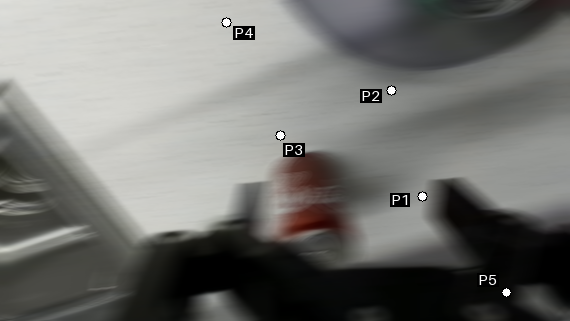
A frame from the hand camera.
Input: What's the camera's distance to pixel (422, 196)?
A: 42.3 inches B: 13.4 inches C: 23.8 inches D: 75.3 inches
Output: B
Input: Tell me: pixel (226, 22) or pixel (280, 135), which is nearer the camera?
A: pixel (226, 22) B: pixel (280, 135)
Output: A
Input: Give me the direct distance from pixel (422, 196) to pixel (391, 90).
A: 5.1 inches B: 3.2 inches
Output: A
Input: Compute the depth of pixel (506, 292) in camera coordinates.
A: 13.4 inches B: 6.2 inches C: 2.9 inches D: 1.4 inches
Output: C
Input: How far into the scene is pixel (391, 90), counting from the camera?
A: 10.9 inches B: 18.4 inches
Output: A
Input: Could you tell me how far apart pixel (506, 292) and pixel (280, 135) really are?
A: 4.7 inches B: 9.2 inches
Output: B
